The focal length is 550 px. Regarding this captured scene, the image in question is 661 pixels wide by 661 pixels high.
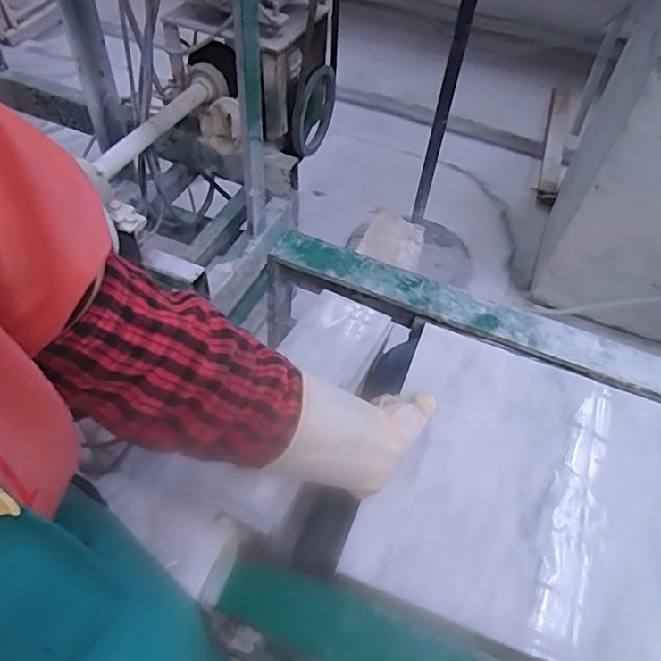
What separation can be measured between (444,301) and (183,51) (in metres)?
0.919

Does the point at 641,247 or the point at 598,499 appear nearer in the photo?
the point at 598,499

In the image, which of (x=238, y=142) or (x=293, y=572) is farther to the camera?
(x=238, y=142)

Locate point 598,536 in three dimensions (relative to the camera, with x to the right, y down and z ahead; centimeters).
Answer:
(25.3, 19.4, 51.6)

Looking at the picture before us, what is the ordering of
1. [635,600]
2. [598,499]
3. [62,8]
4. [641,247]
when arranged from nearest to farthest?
1. [635,600]
2. [598,499]
3. [62,8]
4. [641,247]

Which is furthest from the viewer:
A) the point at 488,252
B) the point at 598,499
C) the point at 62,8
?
the point at 488,252

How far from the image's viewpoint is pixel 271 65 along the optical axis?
3.861 feet

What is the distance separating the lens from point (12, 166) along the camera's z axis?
22.4 cm

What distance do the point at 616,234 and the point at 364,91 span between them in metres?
1.381

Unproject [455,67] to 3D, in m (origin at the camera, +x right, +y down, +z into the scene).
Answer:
(0.298, -0.629, 1.309)

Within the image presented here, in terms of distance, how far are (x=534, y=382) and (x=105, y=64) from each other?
104.4 cm

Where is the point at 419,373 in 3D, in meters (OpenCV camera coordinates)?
(0.102, 0.050, 0.626)

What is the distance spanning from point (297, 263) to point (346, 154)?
140.2cm

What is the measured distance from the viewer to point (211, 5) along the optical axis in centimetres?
112.3

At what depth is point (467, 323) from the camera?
2.361 ft

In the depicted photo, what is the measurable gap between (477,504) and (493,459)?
57mm

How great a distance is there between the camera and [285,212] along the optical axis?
1348mm

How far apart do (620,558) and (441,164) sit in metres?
1.805

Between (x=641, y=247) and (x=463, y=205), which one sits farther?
(x=463, y=205)

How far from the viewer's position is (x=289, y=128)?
1291mm

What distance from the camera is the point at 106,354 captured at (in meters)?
0.305

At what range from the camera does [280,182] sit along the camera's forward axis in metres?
1.317

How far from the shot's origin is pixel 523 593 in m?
0.482
